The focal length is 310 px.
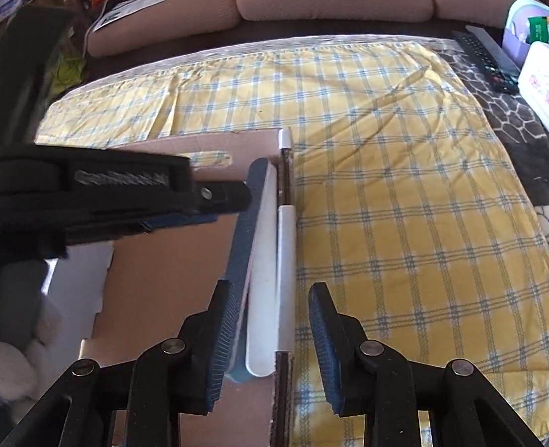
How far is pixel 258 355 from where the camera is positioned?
0.587 ft

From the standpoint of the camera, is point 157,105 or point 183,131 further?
point 157,105

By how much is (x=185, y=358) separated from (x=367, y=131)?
29.2cm

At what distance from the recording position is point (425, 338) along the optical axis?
0.189m

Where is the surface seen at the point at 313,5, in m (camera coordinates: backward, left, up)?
(-0.734, -0.120, 0.641)

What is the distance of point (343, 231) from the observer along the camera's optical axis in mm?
246

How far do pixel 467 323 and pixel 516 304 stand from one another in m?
0.052

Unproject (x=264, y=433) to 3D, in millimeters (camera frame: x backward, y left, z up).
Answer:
(-167, 6, -139)

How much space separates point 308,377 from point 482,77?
0.458m

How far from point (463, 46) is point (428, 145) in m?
0.289

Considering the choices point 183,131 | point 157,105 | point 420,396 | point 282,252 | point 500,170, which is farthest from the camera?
point 157,105

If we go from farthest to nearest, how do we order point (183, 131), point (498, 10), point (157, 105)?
1. point (498, 10)
2. point (157, 105)
3. point (183, 131)

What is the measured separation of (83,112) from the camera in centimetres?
43.3

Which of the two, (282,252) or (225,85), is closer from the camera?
(282,252)

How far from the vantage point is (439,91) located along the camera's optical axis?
32.4 centimetres

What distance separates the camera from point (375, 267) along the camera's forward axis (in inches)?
8.88

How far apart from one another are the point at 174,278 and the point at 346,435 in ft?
0.581

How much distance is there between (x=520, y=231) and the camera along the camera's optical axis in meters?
0.214

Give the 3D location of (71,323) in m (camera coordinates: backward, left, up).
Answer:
(-0.194, 0.159, -0.081)

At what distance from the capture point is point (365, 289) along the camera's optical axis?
0.218 metres

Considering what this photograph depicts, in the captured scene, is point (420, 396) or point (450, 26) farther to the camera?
point (450, 26)

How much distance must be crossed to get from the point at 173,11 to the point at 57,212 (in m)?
1.009

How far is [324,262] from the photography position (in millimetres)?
234
